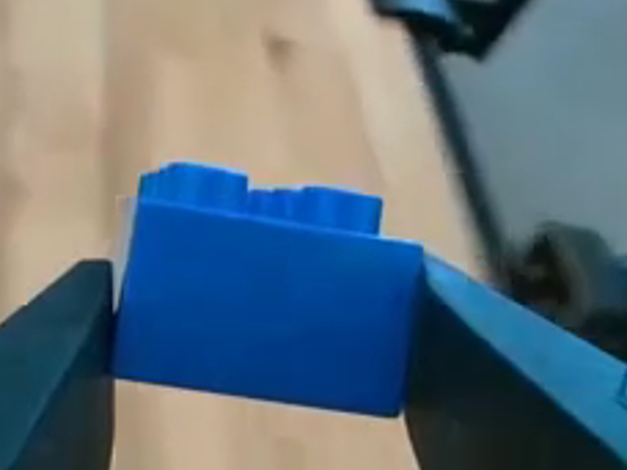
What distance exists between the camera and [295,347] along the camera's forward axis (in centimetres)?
10.2

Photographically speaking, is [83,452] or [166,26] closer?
[83,452]

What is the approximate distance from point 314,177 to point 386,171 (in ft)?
0.135

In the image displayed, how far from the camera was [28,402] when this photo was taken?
68 millimetres

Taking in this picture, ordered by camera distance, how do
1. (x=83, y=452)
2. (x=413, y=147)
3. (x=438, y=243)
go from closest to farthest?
(x=83, y=452) < (x=438, y=243) < (x=413, y=147)

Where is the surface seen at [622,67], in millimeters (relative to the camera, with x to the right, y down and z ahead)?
(726, -406, 2239)

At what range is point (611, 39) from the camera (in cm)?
230.0

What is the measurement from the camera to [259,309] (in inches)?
3.96

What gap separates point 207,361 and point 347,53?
0.421 metres

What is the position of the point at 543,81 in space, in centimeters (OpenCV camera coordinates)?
(50.3, -34.9, 207.7)

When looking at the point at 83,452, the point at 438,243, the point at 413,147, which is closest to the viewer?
the point at 83,452

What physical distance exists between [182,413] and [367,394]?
0.243 metres

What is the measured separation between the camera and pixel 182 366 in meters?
0.099

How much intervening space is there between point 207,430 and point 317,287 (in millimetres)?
247

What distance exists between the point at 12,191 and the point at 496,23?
0.576 metres

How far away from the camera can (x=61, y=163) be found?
38.0 cm

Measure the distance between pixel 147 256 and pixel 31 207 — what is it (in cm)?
28.1

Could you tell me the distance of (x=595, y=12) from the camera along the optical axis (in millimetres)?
2358

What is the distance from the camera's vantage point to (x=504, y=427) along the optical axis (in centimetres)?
7.9

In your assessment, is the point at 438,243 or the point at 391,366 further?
the point at 438,243

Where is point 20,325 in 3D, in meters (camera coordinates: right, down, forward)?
(-0.028, 0.009, 0.082)

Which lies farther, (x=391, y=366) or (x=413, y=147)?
(x=413, y=147)

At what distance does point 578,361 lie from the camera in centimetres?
8.1
